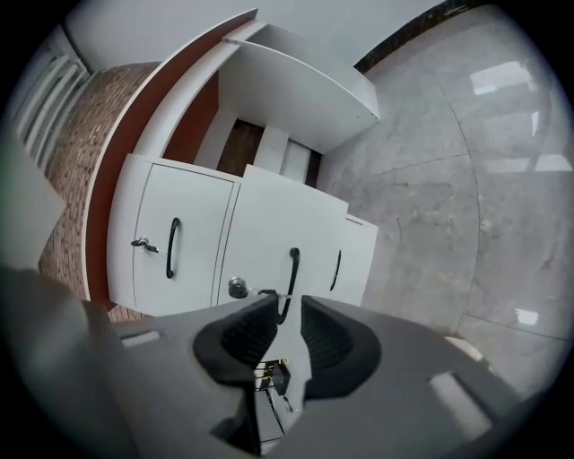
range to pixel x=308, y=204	30.0 centimetres.
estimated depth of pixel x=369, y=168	52.2 centimetres.
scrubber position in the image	No scrubber in view.
